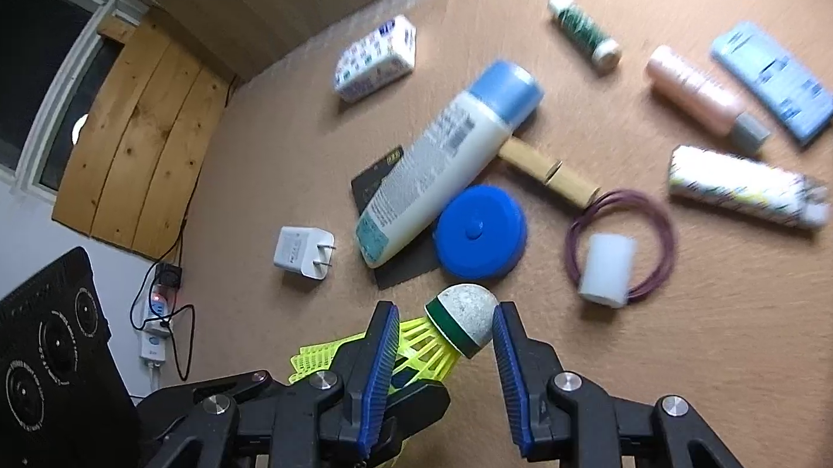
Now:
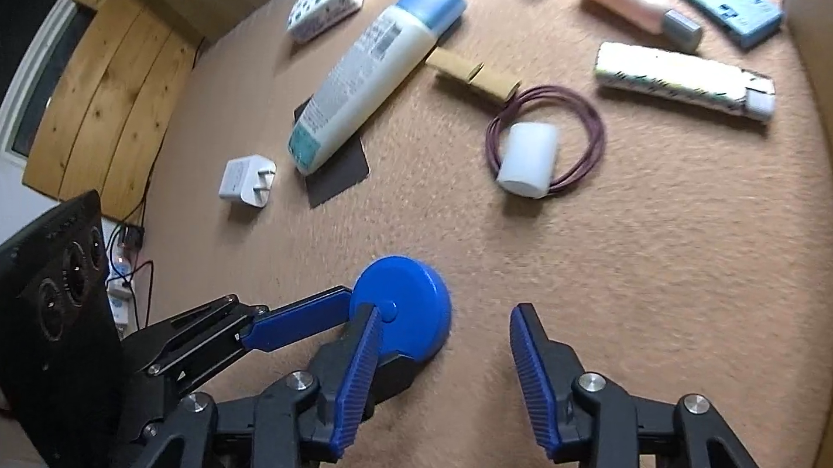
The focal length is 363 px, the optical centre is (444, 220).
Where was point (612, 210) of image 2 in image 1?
[679, 318]
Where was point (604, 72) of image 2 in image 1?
[679, 182]
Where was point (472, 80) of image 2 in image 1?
[550, 181]
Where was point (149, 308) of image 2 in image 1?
[191, 353]
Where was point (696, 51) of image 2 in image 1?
[757, 153]
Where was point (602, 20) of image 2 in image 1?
[673, 116]
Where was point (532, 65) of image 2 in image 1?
[607, 162]
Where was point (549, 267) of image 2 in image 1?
[621, 369]
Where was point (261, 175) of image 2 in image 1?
[321, 248]
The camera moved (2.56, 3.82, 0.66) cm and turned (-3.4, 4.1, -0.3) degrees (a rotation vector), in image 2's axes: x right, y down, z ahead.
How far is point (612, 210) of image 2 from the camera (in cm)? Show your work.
Same point in image 1: (679, 318)
Lens distortion: too large to triangulate
Depth ≈ 12.8 cm
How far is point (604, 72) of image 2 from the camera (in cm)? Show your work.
Same point in image 1: (679, 182)
Lens distortion: too large to triangulate
Depth ≈ 13.2 cm
